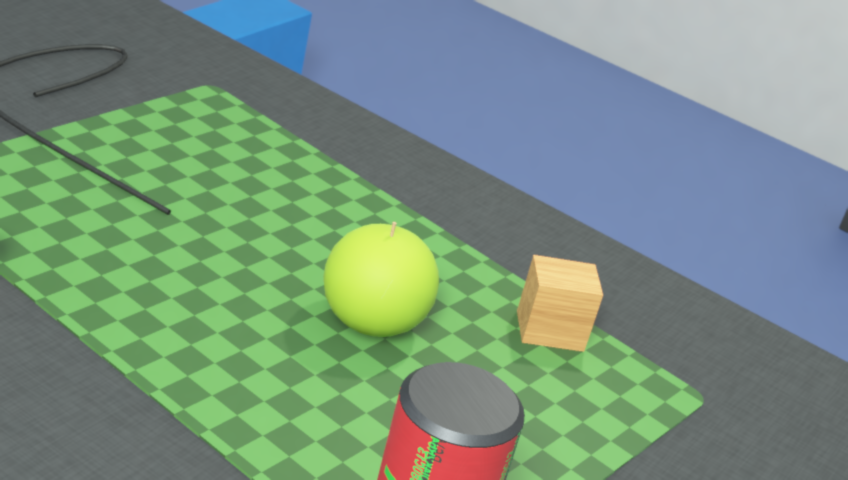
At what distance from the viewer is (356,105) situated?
1.243 meters

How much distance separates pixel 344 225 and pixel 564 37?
8.359 ft

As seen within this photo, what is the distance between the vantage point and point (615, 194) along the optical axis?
9.515 ft

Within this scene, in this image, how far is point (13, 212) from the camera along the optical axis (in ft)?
3.242

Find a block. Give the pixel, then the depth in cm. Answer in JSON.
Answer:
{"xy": [559, 303], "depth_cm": 96.7}

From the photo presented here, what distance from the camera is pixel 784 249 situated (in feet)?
9.356

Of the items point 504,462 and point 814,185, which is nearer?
point 504,462

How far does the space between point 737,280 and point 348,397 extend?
6.331ft

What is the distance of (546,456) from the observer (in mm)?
884

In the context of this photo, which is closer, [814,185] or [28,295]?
[28,295]

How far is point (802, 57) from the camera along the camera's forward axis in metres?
3.201

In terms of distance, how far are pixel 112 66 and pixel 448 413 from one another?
2.012 feet

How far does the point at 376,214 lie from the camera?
108.9 centimetres

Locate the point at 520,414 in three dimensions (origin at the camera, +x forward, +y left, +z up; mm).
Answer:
(716, -49, -89)

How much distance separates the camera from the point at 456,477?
701mm

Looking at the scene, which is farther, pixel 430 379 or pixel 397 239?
pixel 397 239

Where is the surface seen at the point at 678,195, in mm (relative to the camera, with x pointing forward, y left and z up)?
(2955, -538, 94)

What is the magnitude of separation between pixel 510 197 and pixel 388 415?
1.067ft
